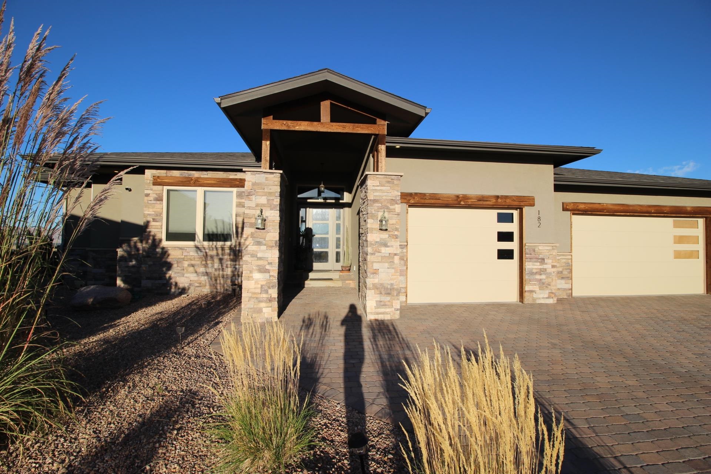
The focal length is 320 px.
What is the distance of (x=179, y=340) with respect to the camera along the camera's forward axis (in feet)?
16.1

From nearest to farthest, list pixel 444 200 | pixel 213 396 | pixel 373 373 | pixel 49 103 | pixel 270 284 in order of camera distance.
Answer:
pixel 49 103 → pixel 213 396 → pixel 373 373 → pixel 270 284 → pixel 444 200

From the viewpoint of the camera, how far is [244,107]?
6.25m

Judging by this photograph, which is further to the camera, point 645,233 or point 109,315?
point 645,233

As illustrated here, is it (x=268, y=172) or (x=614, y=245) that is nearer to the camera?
(x=268, y=172)

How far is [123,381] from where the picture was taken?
346 cm

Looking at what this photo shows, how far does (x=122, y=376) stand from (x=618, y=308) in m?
9.80

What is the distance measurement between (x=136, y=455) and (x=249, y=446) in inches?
33.6

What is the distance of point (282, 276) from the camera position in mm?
7711

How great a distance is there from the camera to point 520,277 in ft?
27.0

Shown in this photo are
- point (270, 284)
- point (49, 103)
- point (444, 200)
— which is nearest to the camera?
point (49, 103)

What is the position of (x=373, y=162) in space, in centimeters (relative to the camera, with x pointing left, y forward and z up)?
(-42, 745, 174)

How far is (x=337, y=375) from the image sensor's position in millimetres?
3811

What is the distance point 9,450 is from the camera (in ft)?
7.59

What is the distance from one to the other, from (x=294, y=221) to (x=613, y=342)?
8763mm

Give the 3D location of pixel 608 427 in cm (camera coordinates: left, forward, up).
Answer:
(-222, 282, -167)

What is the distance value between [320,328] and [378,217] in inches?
93.3

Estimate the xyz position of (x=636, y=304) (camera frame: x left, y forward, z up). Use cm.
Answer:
(-715, 817, -171)

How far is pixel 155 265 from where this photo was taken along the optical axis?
882 cm

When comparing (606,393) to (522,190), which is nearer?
(606,393)

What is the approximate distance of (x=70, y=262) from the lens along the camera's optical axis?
9.65m

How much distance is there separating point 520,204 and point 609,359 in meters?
4.58

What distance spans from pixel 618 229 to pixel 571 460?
922cm
